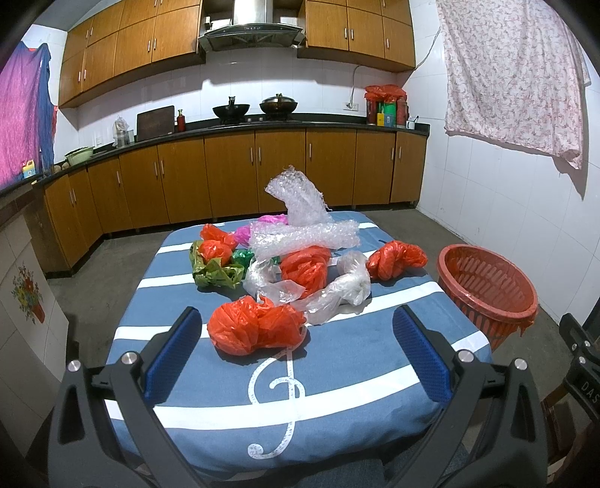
Question: Which of these is closer to the viewer: the blue striped table near (338, 375) or the orange bag near (396, 259)?
Answer: The blue striped table.

Question: distance from point (159, 156) to the red slotted basket near (488, 285)? Report lengths in centimetres.
Answer: 196.7 cm.

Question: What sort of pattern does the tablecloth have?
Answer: It is blue with white stripes and a white curly design.

Question: How far off is the blue striped table near (338, 375) from the counter near (263, 126)? Report lengths in centimetres.
Answer: 162.5 cm.

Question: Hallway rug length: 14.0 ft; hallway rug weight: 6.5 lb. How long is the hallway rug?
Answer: The hallway rug is 14.0 ft long.

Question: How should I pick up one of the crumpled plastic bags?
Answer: Pinch a loose fold gently

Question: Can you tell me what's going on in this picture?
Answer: A gripper faces a cloth-covered table piled with crumpled plastic bags in a kitchen with wooden cabinets and a red basket to the right.

Question: Which is closer: the green bag near (216, 272), the counter near (263, 126)?
Answer: The green bag.

